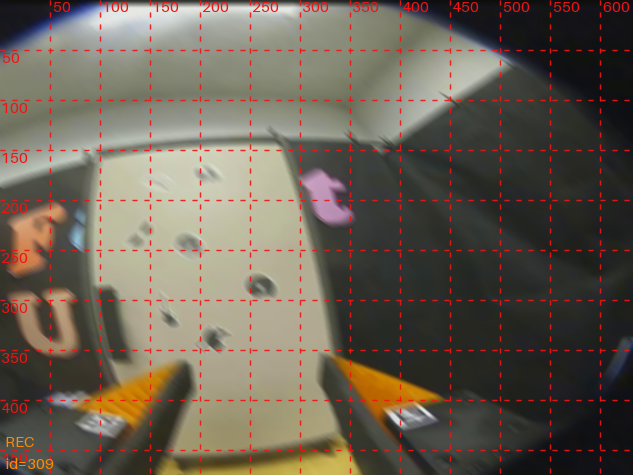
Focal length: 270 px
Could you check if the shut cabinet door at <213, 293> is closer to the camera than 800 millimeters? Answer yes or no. yes
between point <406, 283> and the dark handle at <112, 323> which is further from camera point <406, 283>
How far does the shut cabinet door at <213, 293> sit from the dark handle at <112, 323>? around 168 millimeters
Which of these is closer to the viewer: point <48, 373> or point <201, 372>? point <201, 372>
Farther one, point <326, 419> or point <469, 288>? point <469, 288>
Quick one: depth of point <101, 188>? around 371 millimeters
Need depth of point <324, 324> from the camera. around 424 millimeters
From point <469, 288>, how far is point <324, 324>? around 795 millimeters
